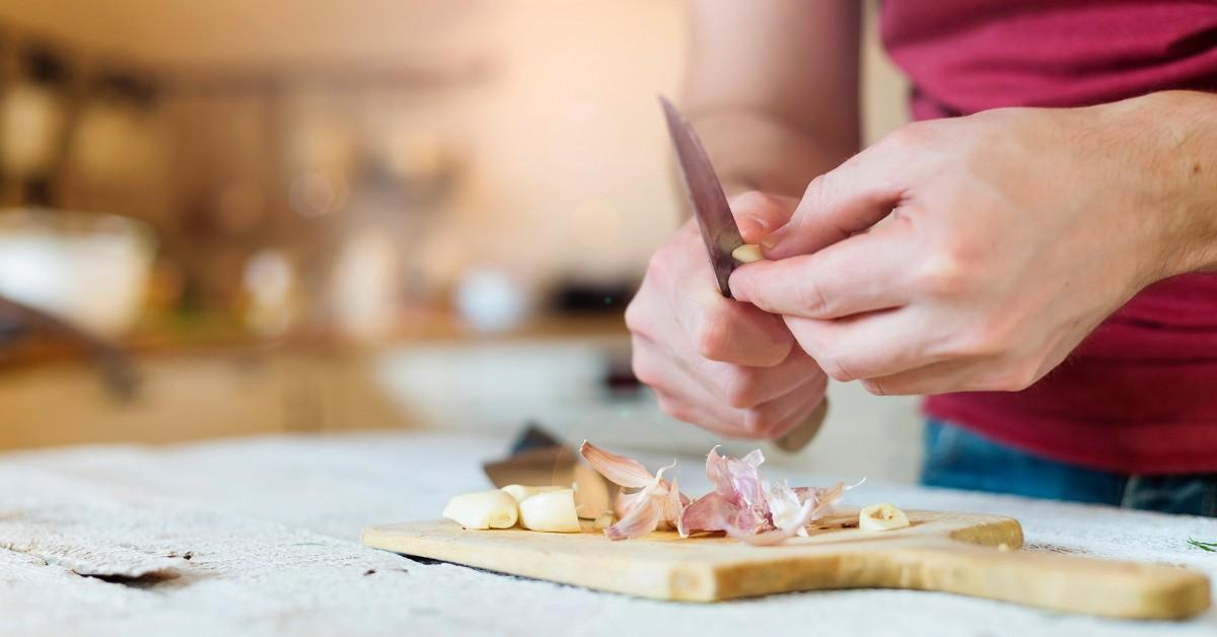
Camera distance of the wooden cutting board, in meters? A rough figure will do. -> about 0.61 meters
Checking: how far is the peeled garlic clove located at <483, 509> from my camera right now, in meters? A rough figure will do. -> about 0.70 meters
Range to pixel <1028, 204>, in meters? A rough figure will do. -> about 0.60 meters
